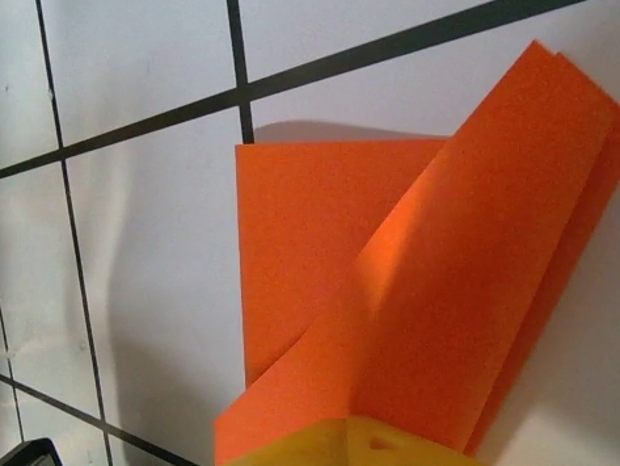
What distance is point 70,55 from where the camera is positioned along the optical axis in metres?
0.171

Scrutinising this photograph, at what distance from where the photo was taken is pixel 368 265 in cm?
8.9

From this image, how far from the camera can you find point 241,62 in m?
0.116

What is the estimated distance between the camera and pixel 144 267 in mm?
156

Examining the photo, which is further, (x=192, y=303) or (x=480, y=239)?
(x=192, y=303)

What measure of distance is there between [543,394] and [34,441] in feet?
0.565

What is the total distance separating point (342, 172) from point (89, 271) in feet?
0.397

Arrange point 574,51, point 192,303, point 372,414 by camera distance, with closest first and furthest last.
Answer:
point 574,51 < point 372,414 < point 192,303

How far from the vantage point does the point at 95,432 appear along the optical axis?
19.8 cm

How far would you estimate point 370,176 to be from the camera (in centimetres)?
9.3

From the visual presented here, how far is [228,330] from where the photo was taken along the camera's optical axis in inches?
5.16

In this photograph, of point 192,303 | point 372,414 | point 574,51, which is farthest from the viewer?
point 192,303

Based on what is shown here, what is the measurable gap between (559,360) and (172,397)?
116 millimetres

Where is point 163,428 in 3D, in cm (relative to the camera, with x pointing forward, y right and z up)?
(16.1, -4.6, -6.1)

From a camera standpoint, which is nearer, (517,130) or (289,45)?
(517,130)

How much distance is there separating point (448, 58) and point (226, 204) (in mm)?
64

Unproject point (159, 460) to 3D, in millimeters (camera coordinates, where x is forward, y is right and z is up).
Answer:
(166, -49, -74)

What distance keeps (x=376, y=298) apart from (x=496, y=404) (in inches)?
1.04

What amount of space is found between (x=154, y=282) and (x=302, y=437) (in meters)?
0.087

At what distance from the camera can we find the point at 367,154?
0.094 metres

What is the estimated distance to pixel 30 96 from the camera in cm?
19.8

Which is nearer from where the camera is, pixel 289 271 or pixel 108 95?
pixel 289 271

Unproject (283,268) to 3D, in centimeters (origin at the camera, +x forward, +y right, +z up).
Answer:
(11.0, -0.5, -0.8)
